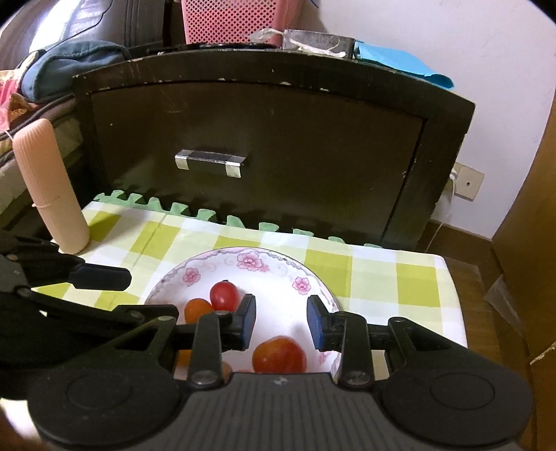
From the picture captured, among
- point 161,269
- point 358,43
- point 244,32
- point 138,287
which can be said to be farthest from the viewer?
point 244,32

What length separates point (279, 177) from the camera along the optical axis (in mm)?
300

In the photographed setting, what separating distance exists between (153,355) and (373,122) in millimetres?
257

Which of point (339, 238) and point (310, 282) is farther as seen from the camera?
point (339, 238)

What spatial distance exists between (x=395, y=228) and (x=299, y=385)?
0.285 metres

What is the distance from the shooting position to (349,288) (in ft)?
0.909

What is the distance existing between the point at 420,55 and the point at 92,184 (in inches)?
30.04

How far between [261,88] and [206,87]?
0.064 meters

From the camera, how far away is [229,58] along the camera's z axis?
213mm

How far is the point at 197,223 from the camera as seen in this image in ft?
1.117

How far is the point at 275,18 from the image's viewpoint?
1.105 ft

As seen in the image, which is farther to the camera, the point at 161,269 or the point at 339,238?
the point at 339,238

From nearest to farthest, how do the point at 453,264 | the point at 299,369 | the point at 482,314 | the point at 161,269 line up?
the point at 299,369
the point at 161,269
the point at 482,314
the point at 453,264

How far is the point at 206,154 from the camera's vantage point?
11.68 inches

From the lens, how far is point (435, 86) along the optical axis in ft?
0.584

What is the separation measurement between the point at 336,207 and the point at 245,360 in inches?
7.85

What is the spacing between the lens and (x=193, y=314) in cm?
21.2

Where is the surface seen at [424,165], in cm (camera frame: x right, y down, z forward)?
(15.2, -8.0, 23.6)

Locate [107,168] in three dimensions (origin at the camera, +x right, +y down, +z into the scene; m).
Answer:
(-0.300, -0.126, 0.365)

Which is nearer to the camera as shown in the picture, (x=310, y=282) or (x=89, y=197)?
(x=310, y=282)

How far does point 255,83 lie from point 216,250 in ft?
0.593

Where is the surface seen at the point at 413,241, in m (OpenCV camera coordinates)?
(0.171, 0.001, 0.301)

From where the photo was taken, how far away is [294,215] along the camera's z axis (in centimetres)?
33.0
